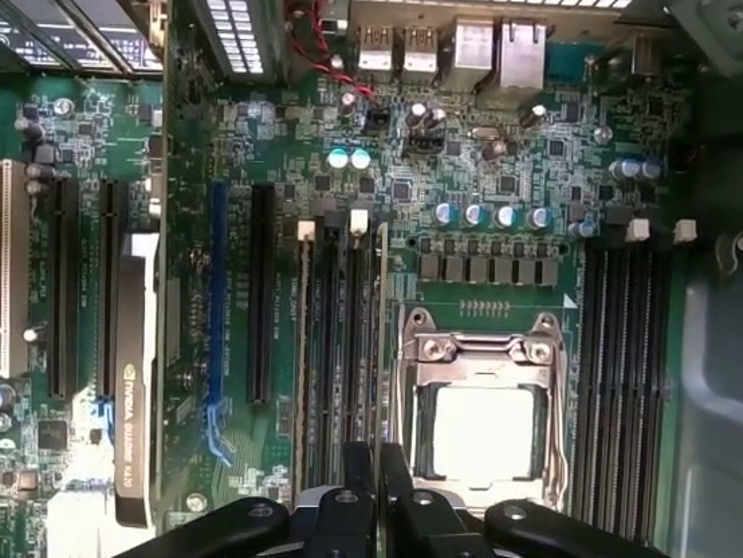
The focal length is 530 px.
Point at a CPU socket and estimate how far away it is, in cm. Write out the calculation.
Location: (478, 401)
Opposite edges: (392, 410), (563, 410)
Apparent size = 563 - 392 = 171 px
Real size ≈ 7.5 cm
Distance = focal length × real size / apparent size = 530 × 7.5 / 171 = 23.2 cm
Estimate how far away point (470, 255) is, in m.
0.226
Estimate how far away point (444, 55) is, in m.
0.206
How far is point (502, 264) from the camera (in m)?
0.222
